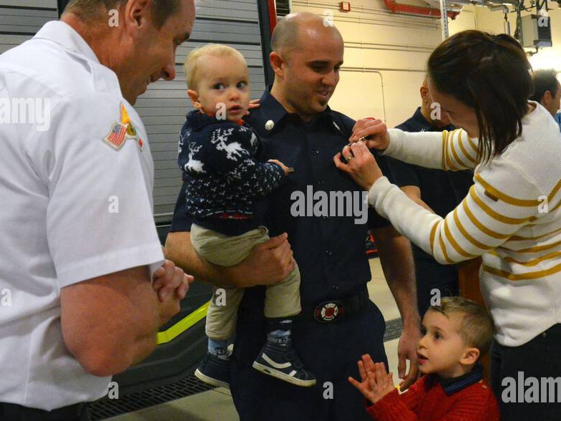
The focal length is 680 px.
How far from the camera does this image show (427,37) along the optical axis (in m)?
13.2

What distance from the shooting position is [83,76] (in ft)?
4.08

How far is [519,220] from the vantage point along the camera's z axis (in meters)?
1.76

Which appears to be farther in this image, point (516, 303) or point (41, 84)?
point (516, 303)

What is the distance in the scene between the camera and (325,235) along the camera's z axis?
2.05 meters

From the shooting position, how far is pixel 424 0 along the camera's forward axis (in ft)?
41.8

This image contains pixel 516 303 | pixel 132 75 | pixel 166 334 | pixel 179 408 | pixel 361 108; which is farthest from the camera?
pixel 361 108

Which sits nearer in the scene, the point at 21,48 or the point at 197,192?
the point at 21,48

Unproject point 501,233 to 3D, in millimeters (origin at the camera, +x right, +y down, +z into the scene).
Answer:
(587, 62, 1781)

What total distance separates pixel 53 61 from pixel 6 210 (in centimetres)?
27

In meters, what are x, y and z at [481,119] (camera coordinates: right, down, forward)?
(0.55, -0.25, 1.83)

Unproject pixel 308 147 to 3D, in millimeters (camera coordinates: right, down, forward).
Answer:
(86, -195, 2117)

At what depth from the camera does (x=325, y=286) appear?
2.02 metres

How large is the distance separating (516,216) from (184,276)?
89 centimetres

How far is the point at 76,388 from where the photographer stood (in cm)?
128

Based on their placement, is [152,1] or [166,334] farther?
[166,334]

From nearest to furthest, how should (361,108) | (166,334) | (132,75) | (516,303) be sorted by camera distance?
(132,75) < (516,303) < (166,334) < (361,108)

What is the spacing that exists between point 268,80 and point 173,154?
2.66 ft

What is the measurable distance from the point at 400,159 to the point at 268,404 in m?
0.90

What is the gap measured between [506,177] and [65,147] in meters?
1.11

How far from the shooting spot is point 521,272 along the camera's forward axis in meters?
1.88

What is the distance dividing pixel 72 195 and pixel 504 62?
1228 mm

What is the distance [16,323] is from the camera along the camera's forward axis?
1.23 meters
